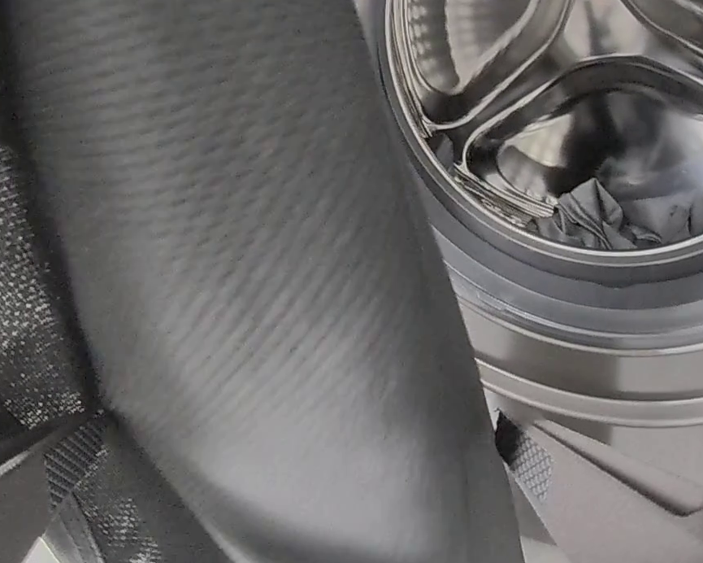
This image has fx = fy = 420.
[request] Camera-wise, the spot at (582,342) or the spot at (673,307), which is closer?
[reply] The spot at (673,307) is nearer.
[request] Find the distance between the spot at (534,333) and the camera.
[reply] I'd estimate 0.290 m.
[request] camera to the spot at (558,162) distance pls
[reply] 0.515 m, roughly.
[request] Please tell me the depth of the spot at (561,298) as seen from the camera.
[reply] It's about 0.281 m away.
